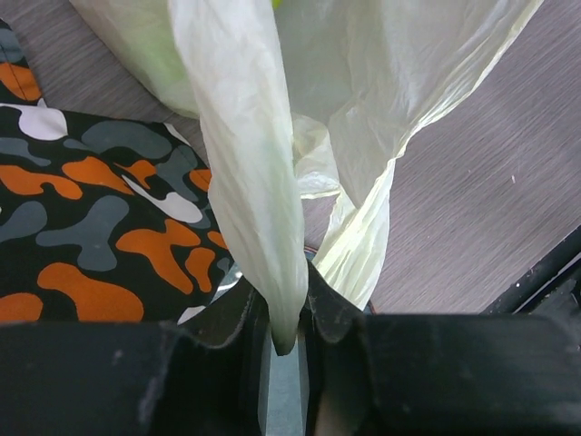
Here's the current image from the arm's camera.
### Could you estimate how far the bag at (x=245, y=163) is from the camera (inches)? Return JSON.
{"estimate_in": 3.8}

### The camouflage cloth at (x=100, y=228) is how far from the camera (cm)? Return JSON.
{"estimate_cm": 17.4}

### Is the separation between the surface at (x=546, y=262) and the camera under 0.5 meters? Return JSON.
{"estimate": true}

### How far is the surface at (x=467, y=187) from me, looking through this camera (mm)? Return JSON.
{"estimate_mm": 348}

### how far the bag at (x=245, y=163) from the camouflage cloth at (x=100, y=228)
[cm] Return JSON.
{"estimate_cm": 11.5}

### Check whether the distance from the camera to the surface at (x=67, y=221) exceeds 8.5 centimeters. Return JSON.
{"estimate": true}

